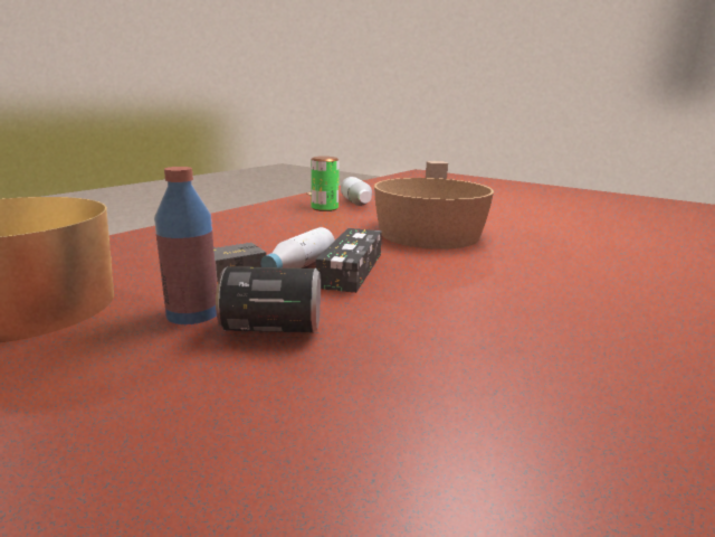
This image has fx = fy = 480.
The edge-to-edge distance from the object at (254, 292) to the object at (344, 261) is 9 cm.
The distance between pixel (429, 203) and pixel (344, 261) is 25 cm.
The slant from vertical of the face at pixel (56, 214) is 3 deg.
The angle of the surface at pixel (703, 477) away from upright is 90 deg.
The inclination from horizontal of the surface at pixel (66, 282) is 86 deg.
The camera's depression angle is 20 deg.
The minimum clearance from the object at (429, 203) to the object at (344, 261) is 7 cm.
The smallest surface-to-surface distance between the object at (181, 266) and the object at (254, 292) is 2 cm.
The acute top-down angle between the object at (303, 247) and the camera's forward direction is 29 deg.
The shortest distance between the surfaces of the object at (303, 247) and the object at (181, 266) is 11 cm.
